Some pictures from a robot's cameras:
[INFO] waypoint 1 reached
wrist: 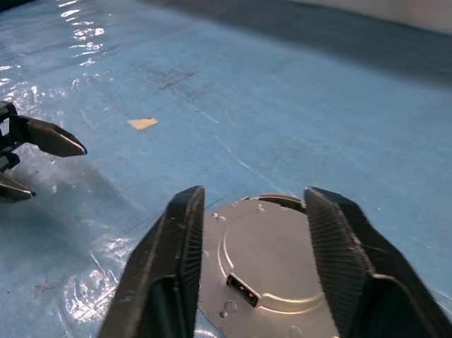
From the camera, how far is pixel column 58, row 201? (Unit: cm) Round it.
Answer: 26 centimetres
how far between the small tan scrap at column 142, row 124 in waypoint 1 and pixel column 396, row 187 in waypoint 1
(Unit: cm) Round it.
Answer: 27 centimetres
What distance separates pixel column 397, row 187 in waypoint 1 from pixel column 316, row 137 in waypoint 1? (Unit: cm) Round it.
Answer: 9 centimetres
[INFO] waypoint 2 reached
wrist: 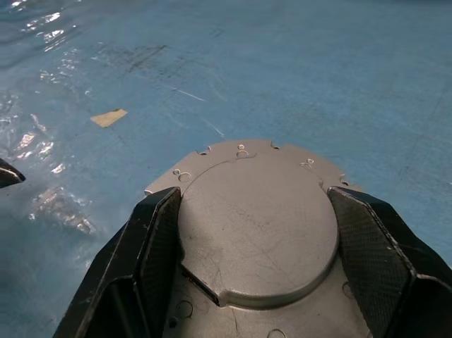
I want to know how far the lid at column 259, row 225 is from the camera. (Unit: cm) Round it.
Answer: 9 centimetres
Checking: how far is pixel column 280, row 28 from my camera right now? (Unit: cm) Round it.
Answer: 33 centimetres
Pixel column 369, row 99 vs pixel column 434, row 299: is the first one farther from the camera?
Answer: yes
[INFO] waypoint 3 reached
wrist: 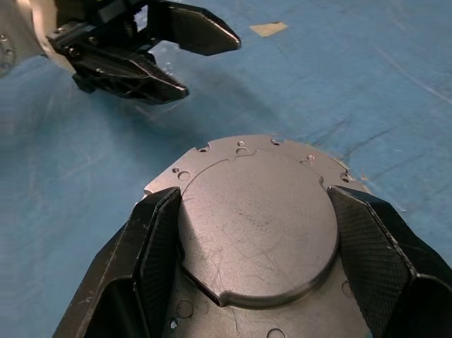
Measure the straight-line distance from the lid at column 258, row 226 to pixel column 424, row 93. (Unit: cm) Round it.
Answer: 18 centimetres
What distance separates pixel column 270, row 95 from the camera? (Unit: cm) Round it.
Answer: 22 centimetres
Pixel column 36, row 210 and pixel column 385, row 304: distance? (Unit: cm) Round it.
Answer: 22 centimetres
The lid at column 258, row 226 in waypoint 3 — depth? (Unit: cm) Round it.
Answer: 9 centimetres
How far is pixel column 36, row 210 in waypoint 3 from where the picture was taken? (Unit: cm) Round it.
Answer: 20 centimetres
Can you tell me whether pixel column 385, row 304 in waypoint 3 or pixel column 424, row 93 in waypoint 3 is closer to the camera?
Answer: pixel column 385, row 304 in waypoint 3
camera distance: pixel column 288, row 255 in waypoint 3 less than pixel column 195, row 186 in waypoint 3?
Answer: yes
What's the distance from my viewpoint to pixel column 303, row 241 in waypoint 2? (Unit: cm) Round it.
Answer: 9 centimetres
